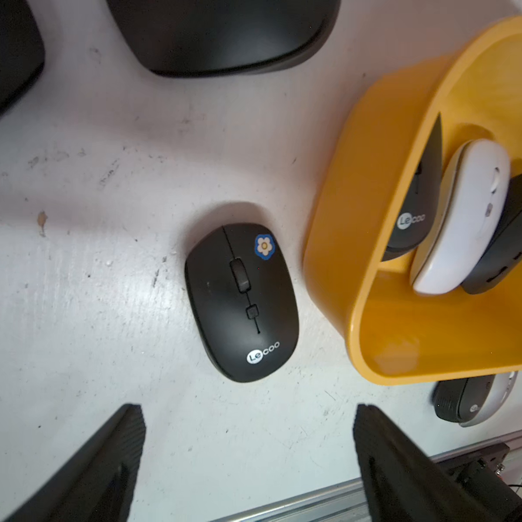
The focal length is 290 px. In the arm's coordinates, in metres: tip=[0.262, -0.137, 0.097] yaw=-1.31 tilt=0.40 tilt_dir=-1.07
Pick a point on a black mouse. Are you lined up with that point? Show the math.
Black mouse: pixel (241, 292)
Spot straight below the gripper: (198, 315)
Error right in the picture ≈ 0.022 m
Error up in the picture ≈ 0.010 m
Picture right, in the arm's axes = (cos(yaw), sin(yaw)) = (cos(-1.31), sin(-1.31)) = (0.258, -0.966)
Picture up, in the arm's axes = (-sin(yaw), cos(yaw)) = (0.966, 0.258)
Move = error right · picture right + error up · picture up = 0.022 · (0.258, -0.966) + 0.010 · (0.966, 0.258) = (0.015, -0.019) m
Target = tip + move = (0.262, -0.137) + (0.015, -0.019) = (0.277, -0.156) m
Length of the move = √(0.015² + (-0.019)²) = 0.024 m
Lined up (within 0.02 m)? 0.024 ≥ 0.02, so no
